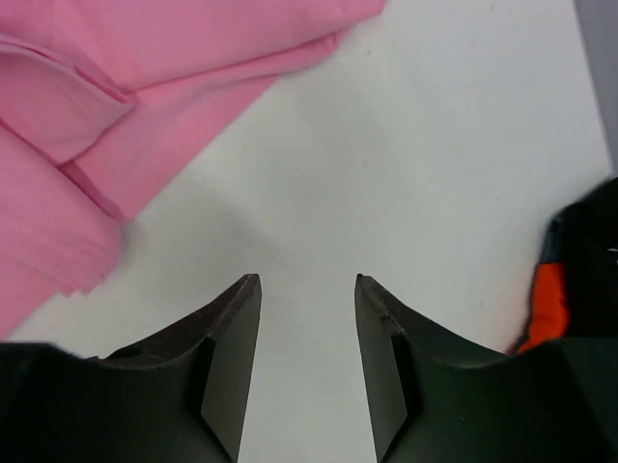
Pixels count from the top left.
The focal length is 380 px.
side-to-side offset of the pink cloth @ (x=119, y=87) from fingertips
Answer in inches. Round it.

left: 4 in

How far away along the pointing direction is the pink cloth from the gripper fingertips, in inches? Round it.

approximately 5 in

